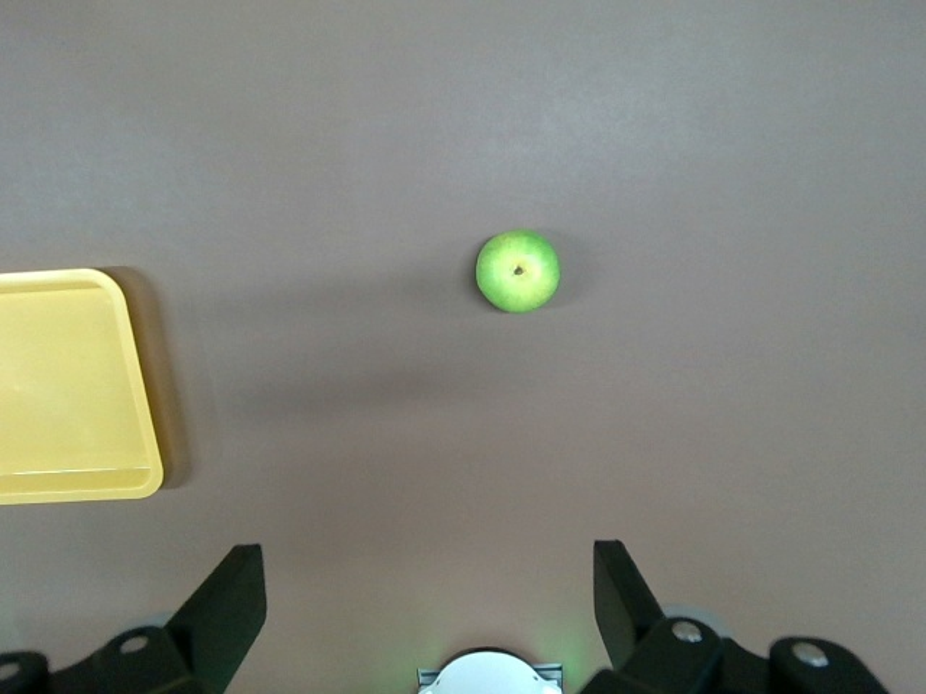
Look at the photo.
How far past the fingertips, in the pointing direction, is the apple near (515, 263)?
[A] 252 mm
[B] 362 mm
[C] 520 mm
B
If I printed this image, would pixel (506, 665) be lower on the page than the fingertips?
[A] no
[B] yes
B
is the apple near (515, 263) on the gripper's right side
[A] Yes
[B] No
A
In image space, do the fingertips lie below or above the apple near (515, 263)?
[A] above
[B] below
B
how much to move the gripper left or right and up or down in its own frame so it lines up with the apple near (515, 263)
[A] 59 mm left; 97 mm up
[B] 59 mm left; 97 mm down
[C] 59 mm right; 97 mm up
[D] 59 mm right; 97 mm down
C
